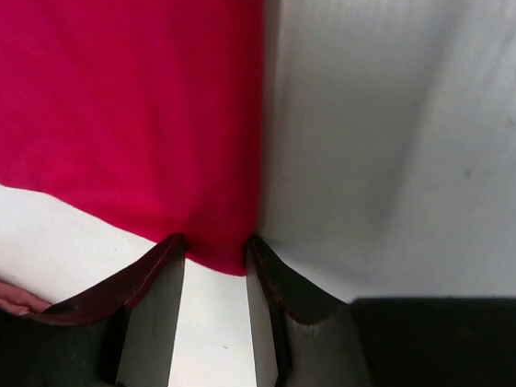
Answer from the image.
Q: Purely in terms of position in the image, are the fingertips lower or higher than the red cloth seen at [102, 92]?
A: lower
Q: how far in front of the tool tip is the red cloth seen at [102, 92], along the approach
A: roughly 3.4cm
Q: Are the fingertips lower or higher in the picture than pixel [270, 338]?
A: higher
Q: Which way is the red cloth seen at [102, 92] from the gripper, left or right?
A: left
